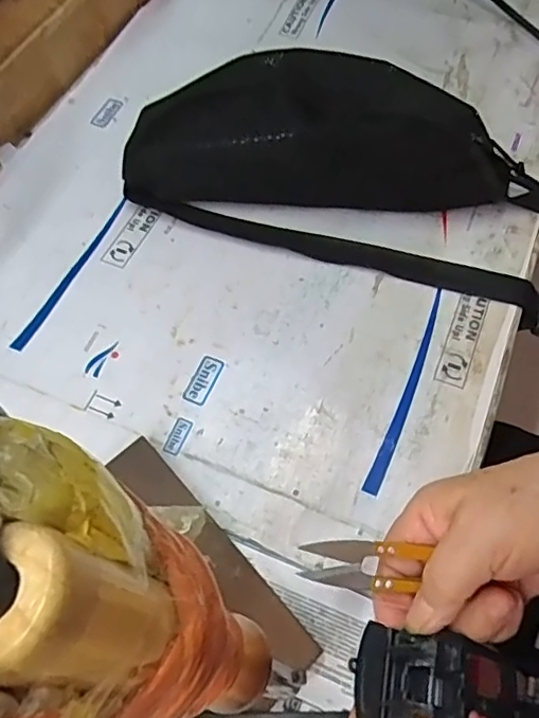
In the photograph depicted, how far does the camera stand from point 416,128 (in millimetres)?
396

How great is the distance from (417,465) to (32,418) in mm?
245

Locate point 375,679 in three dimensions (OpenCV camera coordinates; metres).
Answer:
(0.047, 0.139, 0.267)

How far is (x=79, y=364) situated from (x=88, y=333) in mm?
24

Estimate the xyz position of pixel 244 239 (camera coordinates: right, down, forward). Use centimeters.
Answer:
(-1.9, -8.9, 43.6)

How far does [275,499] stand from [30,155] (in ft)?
1.184

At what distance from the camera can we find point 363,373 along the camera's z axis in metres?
0.384

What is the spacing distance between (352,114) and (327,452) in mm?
235

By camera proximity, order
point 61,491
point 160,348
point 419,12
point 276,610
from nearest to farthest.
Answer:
point 61,491 < point 276,610 < point 160,348 < point 419,12

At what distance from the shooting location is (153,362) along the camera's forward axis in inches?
15.75

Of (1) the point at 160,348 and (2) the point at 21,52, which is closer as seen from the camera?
(1) the point at 160,348

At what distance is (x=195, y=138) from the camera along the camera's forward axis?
403 mm

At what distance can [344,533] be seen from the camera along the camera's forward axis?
342mm

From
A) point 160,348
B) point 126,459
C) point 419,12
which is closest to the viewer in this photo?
point 126,459

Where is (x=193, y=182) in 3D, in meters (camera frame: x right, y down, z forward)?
(-0.056, -0.131, 0.431)

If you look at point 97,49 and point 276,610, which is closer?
point 276,610

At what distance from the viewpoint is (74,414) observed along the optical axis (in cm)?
39.0

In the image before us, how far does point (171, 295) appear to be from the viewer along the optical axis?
1.386 ft

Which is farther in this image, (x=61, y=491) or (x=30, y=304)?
(x=30, y=304)

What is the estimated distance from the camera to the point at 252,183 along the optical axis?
42.6cm

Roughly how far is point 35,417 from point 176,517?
9.97 inches

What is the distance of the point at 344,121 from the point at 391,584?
0.295m

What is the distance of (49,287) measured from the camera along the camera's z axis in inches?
17.02
